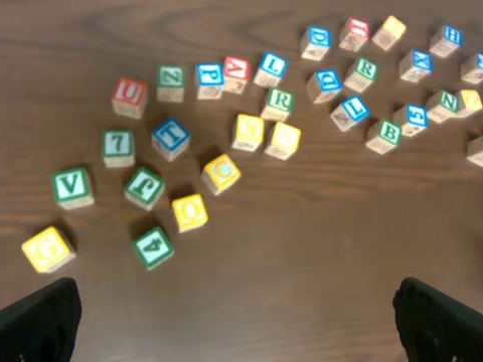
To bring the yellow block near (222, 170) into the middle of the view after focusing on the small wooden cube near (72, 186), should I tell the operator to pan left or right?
right
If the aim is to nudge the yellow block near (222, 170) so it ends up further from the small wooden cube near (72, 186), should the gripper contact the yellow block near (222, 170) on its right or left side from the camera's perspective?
left
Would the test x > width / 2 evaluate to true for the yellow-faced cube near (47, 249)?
no
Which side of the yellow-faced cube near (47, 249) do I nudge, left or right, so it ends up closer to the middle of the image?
left
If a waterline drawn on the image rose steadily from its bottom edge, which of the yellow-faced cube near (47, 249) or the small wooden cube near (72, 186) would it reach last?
the small wooden cube
